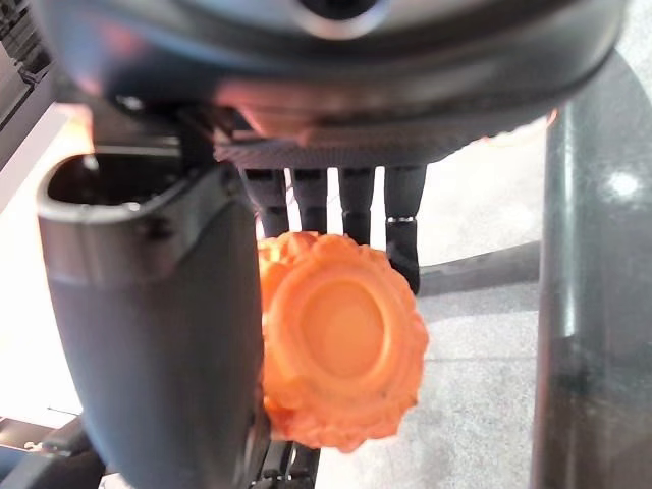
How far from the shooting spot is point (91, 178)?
5.1 cm

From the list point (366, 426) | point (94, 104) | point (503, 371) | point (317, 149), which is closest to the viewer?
point (94, 104)

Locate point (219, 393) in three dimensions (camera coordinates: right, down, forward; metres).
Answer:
(-0.021, 0.028, 0.062)

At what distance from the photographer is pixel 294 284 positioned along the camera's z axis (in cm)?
11.2

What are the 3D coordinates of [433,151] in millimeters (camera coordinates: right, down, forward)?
(27, -25, 75)

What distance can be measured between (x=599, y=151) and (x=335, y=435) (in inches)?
8.25

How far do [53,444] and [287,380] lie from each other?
119 mm

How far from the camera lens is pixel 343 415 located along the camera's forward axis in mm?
107

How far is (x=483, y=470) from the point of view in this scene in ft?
1.600

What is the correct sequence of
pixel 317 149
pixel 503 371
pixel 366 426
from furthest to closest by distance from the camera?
1. pixel 503 371
2. pixel 366 426
3. pixel 317 149

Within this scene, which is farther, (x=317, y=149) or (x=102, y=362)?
(x=317, y=149)

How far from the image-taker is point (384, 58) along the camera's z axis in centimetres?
4.5

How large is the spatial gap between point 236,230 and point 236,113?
0.021 metres

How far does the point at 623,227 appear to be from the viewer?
0.488 feet

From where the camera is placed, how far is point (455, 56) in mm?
45

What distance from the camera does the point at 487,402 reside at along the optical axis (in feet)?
1.701

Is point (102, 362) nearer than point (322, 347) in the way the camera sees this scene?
Yes

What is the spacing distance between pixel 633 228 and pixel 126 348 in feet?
0.670

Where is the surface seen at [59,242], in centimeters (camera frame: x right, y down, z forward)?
(-3.9, -0.2, 4.5)

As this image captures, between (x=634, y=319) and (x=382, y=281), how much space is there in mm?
109

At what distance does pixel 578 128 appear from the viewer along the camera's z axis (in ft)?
0.638

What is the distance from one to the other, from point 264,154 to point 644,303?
16.3 cm

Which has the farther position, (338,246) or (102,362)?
(338,246)
